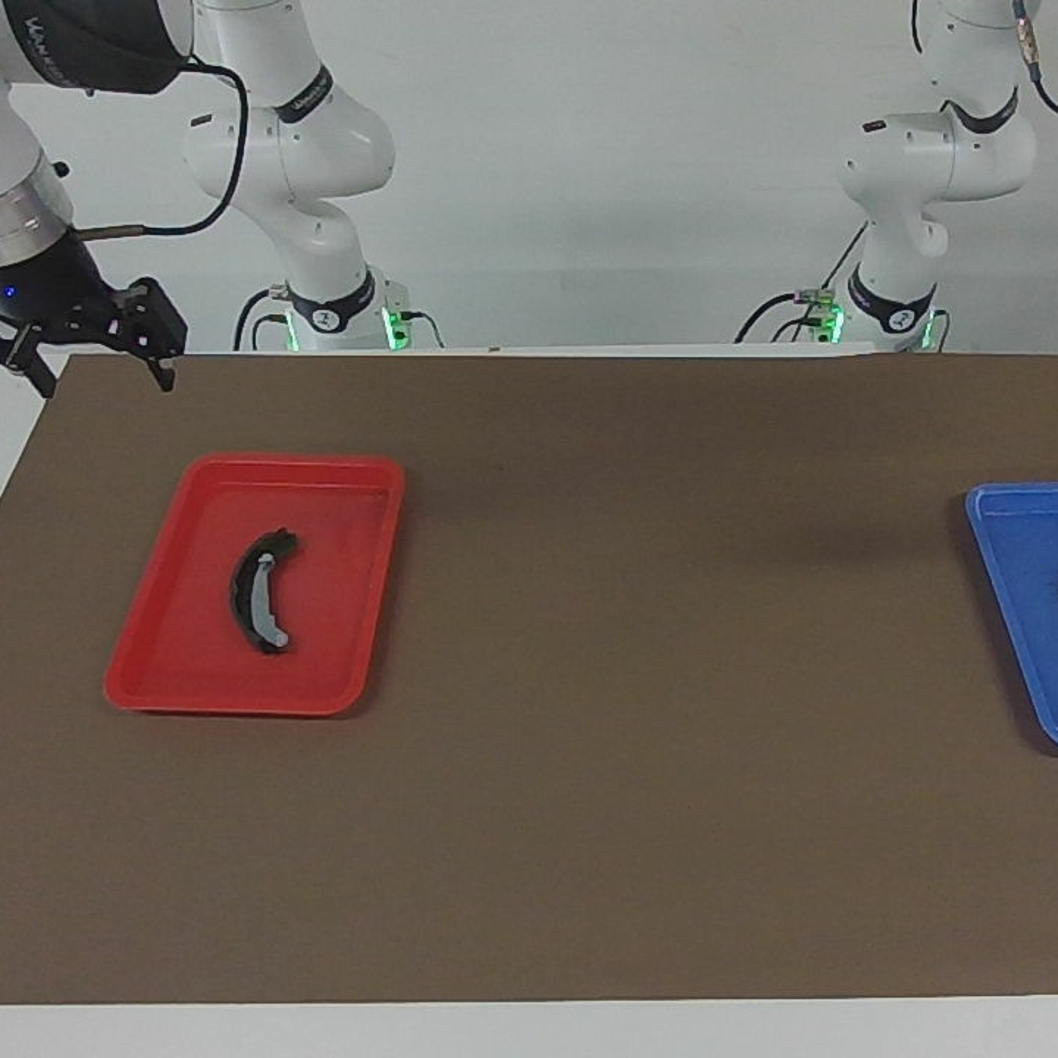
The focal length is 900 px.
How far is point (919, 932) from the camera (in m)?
0.817
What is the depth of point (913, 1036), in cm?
77.2
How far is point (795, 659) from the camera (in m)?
0.978
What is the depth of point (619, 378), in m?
1.226
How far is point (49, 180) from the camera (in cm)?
56.4
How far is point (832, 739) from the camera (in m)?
0.926
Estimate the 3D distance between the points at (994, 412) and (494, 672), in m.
0.738
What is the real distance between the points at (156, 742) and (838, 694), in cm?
70.2
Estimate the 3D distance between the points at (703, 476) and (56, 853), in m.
0.785
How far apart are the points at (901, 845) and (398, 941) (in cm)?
47.6
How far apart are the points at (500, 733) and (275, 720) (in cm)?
23.0
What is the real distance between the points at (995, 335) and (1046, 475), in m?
1.095
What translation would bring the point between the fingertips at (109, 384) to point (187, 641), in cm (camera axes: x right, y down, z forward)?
-5.2, 23.9, 24.1
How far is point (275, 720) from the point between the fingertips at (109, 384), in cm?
37.1
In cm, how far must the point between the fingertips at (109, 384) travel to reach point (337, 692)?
37.1
